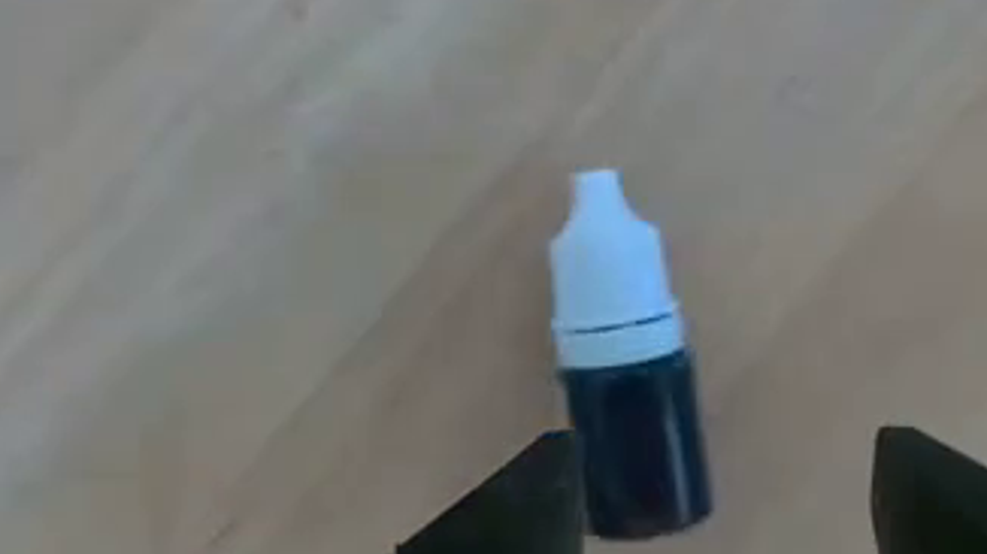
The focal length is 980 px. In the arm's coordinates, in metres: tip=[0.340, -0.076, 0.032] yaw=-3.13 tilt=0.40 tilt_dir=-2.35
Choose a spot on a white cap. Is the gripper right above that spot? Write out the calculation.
White cap: pixel (613, 273)
Going straight down, the gripper lands at: (666, 426)
Gap right in the picture ≈ -0.006 m
Gap up in the picture ≈ 0.020 m
Picture right, in the arm's axes = (cos(yaw), sin(yaw)) = (cos(-3.13), sin(-3.13)) = (-1.000, -0.012)
Picture up, in the arm's axes = (-sin(yaw), cos(yaw)) = (0.012, -1.000)
Move = gap right × picture right + gap up × picture up = -0.006 × (-1.000, -0.012) + 0.020 × (0.012, -1.000) = (0.006, -0.020) m
Target = tip + move = (0.340, -0.076) + (0.006, -0.020) = (0.346, -0.096) m
Distance to move = √(0.006² + (-0.020)²) = 0.021 m
Lined up (within 0.02 m)? 0.021 ≥ 0.02, so no
